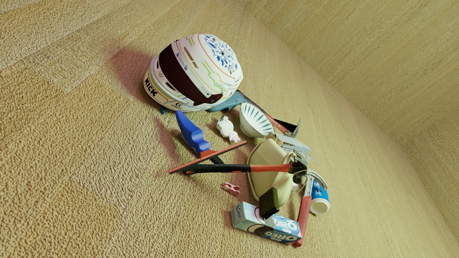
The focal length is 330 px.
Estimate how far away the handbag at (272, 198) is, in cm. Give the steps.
Edges: (258, 208), (306, 171)
Physical span ≈ 15.8 cm
Span in pixels = √((306 - 258)² + (208 - 171)²) = 61 px
Distance from the camera = focal length · physical span / span in pixels = 330 · 15.8 / 61 = 85.5 cm
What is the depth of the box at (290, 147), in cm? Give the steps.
Edges: (271, 137), (311, 157)
Physical span ≈ 16.8 cm
Span in pixels = √((311 - 271)² + (157 - 137)²) = 45 px
Distance from the camera = focal length · physical span / span in pixels = 330 · 16.8 / 45 = 123.2 cm
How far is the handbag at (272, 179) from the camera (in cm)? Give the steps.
Edges: (278, 144), (279, 206)
Physical span ≈ 19.6 cm
Span in pixels = √((279 - 278)² + (206 - 144)²) = 62 px
Distance from the camera = focal length · physical span / span in pixels = 330 · 19.6 / 62 = 104.3 cm
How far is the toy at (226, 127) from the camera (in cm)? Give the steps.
Edges: (221, 117), (238, 142)
Physical span ≈ 10.6 cm
Span in pixels = √((238 - 221)² + (142 - 117)²) = 30 px
Distance from the camera = focal length · physical span / span in pixels = 330 · 10.6 / 30 = 116.6 cm
